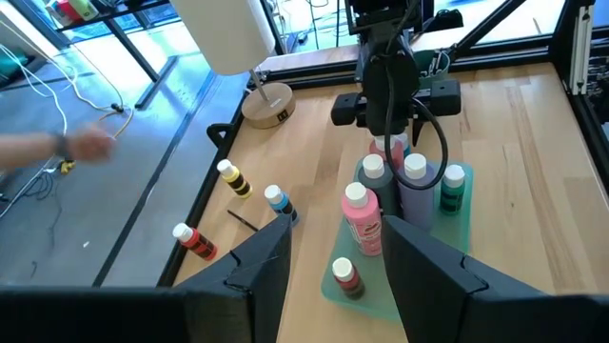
<question>If I exchange the positions of the pink bottle located at 360,203 and the green bottle located at 453,180, which way does the green bottle located at 453,180 travel in this photo, right or left?</question>
<answer>left</answer>
<question>Which direction, left or right, in the camera's frame, would you tell someone to slide the purple bottle located at 417,171 so it sits level with the gripper side to side?</question>
<answer>left</answer>
<question>Going to the pink bottle located at 360,203 and then back again, does the gripper move rightward first, in the camera's view?</question>
<answer>yes</answer>
<question>If the gripper moved sideways into the purple bottle located at 417,171, which side of the gripper, right or left, would trail behind the contact, as the camera sees it?</question>
<answer>left</answer>
